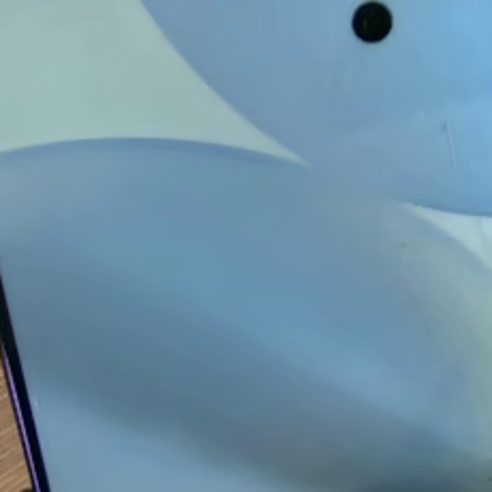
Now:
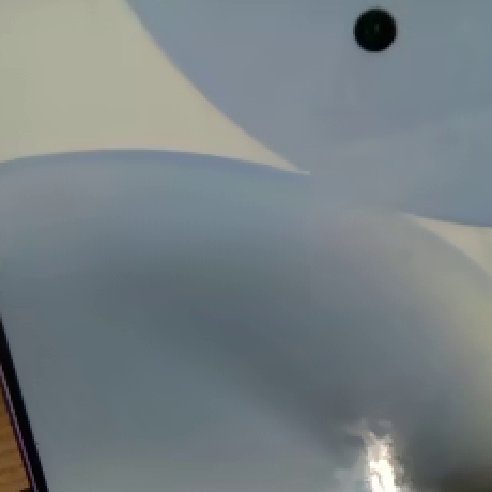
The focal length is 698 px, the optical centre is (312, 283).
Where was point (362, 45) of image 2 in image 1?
moved
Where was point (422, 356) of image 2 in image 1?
moved
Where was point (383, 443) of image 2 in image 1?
moved
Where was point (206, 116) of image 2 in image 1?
moved
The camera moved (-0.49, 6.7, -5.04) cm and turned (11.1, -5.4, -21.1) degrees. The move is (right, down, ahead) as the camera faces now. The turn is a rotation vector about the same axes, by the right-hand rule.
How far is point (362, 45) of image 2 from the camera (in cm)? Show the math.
Match in image 1: it moved, so can't triangulate
Estimated depth ≈ 5.9 cm
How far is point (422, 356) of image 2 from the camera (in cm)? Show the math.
Match in image 1: it moved, so can't triangulate
Estimated depth ≈ 7.5 cm
